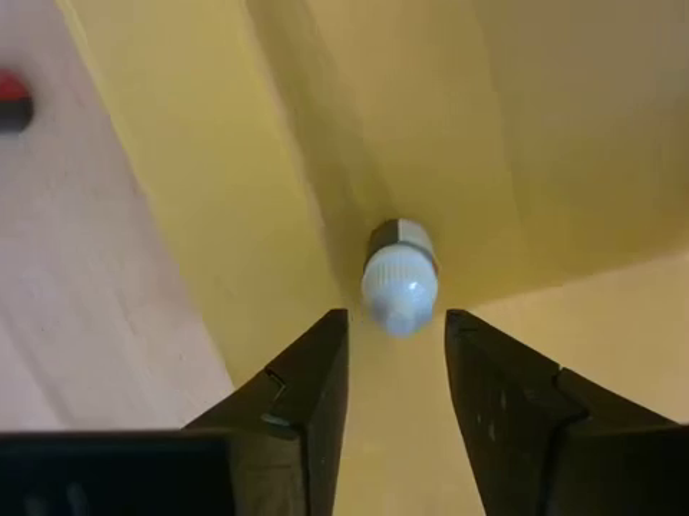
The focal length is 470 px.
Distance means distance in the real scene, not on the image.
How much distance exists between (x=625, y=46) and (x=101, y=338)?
183mm

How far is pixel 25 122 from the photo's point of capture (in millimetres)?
136

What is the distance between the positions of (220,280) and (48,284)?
0.06m

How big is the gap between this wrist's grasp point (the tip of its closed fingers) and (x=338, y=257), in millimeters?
43

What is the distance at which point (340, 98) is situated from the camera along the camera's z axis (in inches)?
5.06

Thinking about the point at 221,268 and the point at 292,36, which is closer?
the point at 292,36

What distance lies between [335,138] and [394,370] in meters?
0.08

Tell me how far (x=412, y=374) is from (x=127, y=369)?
10.0 cm

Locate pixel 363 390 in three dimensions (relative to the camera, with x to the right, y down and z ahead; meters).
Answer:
(0.007, 0.045, 0.159)

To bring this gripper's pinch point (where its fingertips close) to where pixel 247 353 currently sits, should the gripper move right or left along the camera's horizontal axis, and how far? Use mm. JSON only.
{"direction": "left", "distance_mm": 47}

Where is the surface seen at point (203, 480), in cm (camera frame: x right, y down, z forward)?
(-1.1, 1.7, 3.6)

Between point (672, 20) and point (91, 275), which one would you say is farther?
point (91, 275)

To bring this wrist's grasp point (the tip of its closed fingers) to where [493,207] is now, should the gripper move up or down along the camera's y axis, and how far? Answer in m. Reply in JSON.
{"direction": "up", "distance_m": 0.033}

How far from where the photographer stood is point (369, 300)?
110 mm

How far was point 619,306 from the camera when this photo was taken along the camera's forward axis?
140mm

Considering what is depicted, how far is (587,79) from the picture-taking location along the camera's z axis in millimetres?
120

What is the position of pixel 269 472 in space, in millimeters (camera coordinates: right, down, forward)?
(-6, 19, 40)

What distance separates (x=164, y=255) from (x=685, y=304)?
0.16m

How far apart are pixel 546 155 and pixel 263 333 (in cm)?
10.3

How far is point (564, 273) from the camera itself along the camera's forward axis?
0.14 m

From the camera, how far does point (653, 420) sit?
60 mm

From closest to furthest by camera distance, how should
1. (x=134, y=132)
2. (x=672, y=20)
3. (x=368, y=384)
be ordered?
1. (x=672, y=20)
2. (x=134, y=132)
3. (x=368, y=384)

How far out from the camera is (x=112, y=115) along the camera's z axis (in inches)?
5.40

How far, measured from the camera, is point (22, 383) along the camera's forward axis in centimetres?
17.3

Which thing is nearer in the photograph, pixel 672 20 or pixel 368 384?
pixel 672 20

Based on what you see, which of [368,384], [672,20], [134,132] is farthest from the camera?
[368,384]

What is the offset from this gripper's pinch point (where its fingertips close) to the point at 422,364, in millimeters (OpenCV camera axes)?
(12, 18, 45)
